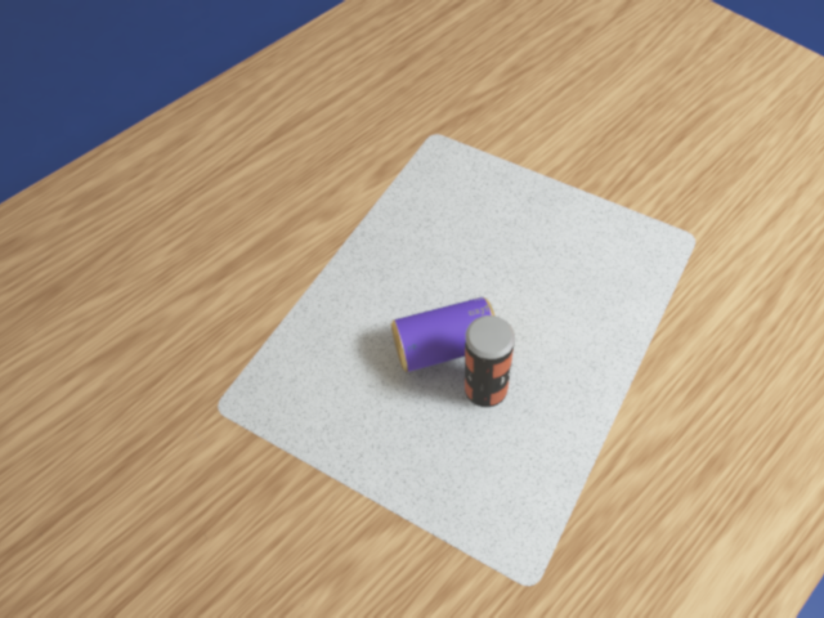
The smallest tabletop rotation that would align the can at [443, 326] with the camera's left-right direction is 15 degrees.
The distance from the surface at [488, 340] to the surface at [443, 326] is 10.3 centimeters.
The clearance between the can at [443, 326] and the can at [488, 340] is 1.1 centimeters.
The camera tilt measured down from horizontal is 58 degrees.
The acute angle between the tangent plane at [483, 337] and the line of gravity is 90 degrees.
